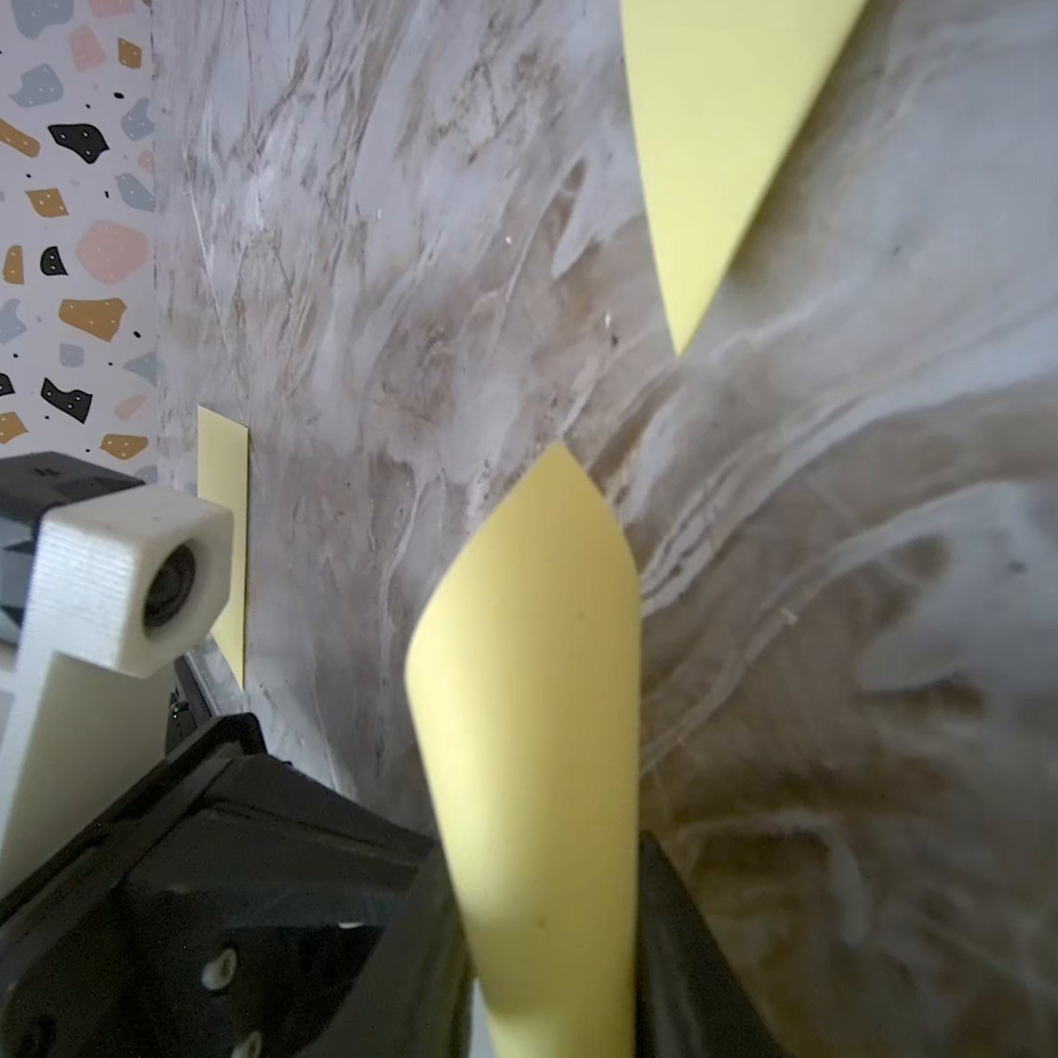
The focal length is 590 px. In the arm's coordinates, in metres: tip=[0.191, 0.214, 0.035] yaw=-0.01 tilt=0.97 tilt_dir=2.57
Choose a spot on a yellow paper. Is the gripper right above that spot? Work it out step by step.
Yellow paper: pixel (727, 63)
Where the gripper would land: (656, 816)
Error right in the picture ≈ 0.027 m
Error up in the picture ≈ 0.107 m
Picture right, in the arm's axes = (cos(yaw), sin(yaw)) = (cos(-0.01), sin(-0.01)) = (1.000, -0.010)
Picture up, in the arm's axes = (-sin(yaw), cos(yaw)) = (0.010, 1.000)
Move = error right · picture right + error up · picture up = 0.027 · (1.000, -0.010) + 0.107 · (0.010, 1.000) = (0.028, 0.107) m
Target = tip + move = (0.191, 0.214) + (0.028, 0.107) = (0.219, 0.321) m
Length of the move = √(0.028² + 0.107²) = 0.111 m
Lined up (within 0.02 m)? 0.111 ≥ 0.02, so no
